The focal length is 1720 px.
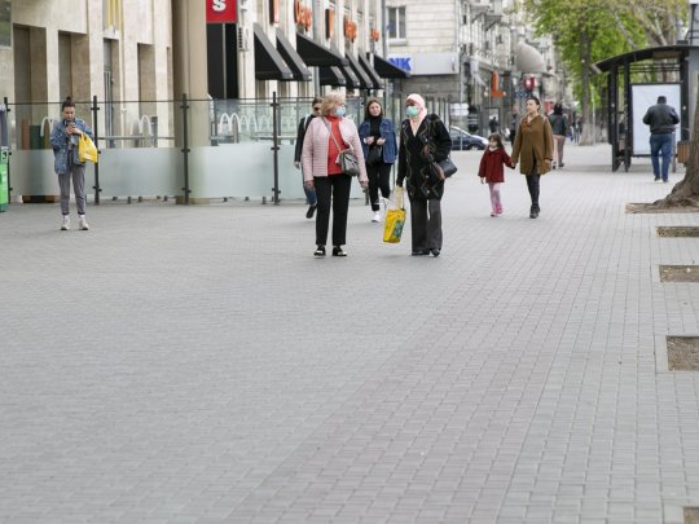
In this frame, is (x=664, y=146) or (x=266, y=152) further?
(x=664, y=146)

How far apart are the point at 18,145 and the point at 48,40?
130 inches

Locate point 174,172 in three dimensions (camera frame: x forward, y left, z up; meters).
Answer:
(29.79, 3.04, 1.55)

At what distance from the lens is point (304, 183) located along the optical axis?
1835 cm

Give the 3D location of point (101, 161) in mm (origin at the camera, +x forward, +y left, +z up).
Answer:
(30102, 4351, 1772)

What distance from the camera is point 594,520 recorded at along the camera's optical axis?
610 centimetres

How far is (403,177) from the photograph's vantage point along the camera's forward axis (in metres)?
18.5

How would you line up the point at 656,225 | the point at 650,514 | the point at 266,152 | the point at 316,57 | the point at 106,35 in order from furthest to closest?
the point at 316,57 > the point at 106,35 > the point at 266,152 > the point at 656,225 > the point at 650,514

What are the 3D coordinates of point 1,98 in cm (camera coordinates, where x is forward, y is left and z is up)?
(3047, 618, 290)

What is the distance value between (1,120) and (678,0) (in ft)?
100

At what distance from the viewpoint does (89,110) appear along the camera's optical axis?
3071 centimetres

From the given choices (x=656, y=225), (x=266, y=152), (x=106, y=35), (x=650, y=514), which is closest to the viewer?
(x=650, y=514)

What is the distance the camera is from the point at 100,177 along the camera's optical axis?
98.5 feet

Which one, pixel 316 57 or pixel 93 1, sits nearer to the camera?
pixel 93 1

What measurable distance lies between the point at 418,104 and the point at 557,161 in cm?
3006

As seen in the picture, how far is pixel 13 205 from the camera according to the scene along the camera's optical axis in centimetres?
2956

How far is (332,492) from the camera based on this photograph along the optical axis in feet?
21.7

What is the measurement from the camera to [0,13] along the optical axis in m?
29.4

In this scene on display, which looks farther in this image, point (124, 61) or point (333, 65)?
point (333, 65)

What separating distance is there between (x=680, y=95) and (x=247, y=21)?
11.3 meters

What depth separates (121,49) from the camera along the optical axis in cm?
3644

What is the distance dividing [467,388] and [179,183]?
21048 millimetres

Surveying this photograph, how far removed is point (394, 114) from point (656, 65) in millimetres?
9918
